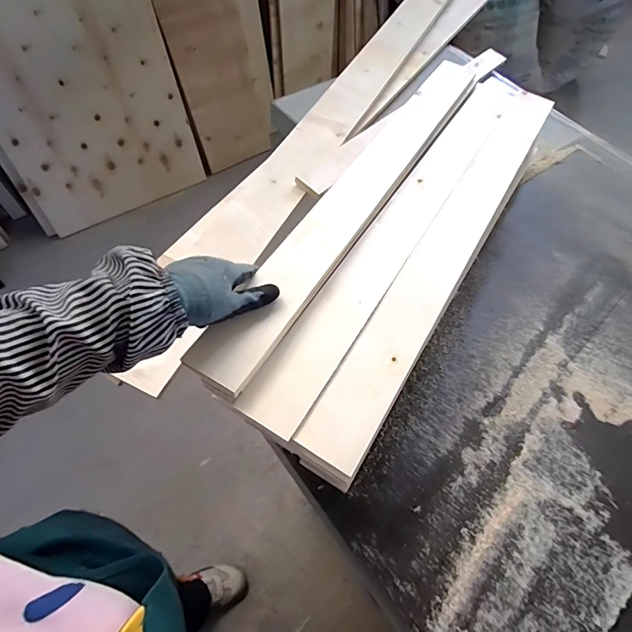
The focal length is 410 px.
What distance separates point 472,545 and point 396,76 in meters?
0.92

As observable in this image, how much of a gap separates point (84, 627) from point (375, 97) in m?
0.94

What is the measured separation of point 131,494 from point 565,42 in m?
2.42

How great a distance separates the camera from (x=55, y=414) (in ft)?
3.45

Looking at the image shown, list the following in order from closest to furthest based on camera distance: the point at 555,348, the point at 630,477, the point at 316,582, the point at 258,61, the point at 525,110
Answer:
the point at 630,477 → the point at 555,348 → the point at 525,110 → the point at 316,582 → the point at 258,61

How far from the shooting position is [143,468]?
114.0cm

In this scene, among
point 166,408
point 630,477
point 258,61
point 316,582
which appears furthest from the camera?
point 258,61

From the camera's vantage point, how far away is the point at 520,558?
49.3cm

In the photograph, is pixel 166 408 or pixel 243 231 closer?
pixel 243 231

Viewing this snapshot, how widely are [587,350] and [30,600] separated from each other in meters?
0.73

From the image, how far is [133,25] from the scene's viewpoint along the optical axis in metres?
1.10

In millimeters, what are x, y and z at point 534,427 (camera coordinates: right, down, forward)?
(308, 157, 578)

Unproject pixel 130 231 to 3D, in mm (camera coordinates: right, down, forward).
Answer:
(-654, -298, 1447)

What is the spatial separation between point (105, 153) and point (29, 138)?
0.21m

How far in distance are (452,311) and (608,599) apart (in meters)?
0.40

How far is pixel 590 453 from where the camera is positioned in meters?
0.57

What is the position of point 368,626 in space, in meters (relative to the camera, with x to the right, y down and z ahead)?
(0.129, 0.768, 1.016)

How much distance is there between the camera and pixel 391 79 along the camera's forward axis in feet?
2.98

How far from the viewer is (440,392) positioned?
597 mm

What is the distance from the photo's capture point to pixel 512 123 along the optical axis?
2.287 ft

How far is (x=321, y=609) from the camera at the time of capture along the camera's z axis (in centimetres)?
104.0

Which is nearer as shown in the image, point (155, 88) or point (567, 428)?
point (567, 428)

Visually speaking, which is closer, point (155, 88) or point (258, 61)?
point (155, 88)
